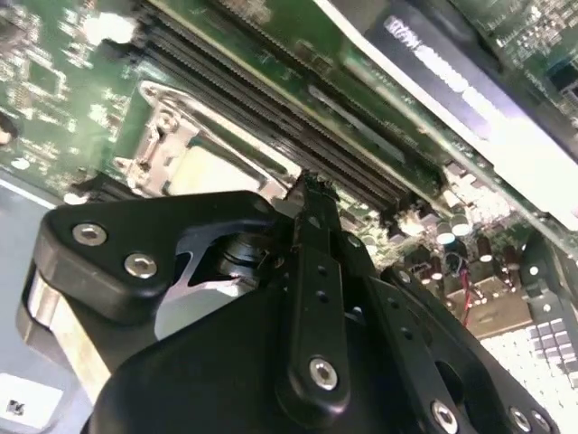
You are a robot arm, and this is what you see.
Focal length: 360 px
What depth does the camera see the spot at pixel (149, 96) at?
The distance from the camera to the spot at pixel (149, 96) is 16.2 cm.
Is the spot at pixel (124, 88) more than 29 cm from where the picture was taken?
No
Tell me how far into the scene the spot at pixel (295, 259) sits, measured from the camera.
The range from the camera to the spot at pixel (295, 259) is 9.2 cm.
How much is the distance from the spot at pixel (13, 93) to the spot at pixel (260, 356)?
The segment joining the spot at pixel (13, 93) and the spot at pixel (260, 356) has a length of 19.1 cm.
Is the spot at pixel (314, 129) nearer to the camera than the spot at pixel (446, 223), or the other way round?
Comparing the spot at pixel (446, 223) and the spot at pixel (314, 129), the smaller distance from the camera belongs to the spot at pixel (314, 129).
